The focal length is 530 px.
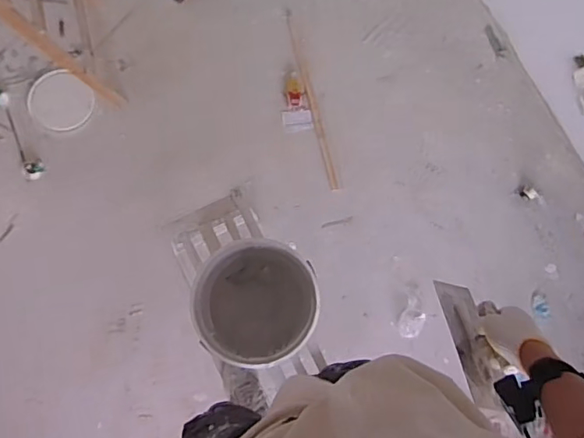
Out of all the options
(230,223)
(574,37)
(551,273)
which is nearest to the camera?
(230,223)

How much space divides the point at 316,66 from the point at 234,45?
0.40 m

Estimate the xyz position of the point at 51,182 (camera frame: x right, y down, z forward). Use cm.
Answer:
(-107.4, -16.3, 241.8)

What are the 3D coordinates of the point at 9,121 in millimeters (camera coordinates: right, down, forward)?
(-1266, -436, 2432)

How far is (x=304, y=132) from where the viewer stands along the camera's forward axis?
7.996 feet

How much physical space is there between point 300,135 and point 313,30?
1.707ft

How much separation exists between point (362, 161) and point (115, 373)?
1.42 meters

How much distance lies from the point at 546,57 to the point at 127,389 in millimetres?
2284

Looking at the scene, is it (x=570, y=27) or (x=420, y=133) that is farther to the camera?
(x=420, y=133)

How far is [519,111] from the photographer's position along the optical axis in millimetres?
2446

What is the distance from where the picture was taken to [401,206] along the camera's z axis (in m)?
2.35

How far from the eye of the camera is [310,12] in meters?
2.52

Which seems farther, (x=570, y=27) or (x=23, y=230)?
(x=23, y=230)

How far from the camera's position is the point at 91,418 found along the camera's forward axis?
2.16m

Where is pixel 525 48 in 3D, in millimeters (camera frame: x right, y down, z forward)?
(1073, -782, 2382)

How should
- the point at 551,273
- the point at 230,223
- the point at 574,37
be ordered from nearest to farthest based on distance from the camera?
the point at 230,223 → the point at 574,37 → the point at 551,273

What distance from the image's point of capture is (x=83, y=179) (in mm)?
2427

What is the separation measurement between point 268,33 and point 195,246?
4.355 ft

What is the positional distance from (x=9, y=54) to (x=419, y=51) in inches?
75.99

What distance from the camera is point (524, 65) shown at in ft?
7.98

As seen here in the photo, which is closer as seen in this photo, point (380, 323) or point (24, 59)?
point (380, 323)

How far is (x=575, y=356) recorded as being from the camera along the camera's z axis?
2.24 m

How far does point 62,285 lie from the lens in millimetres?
2322
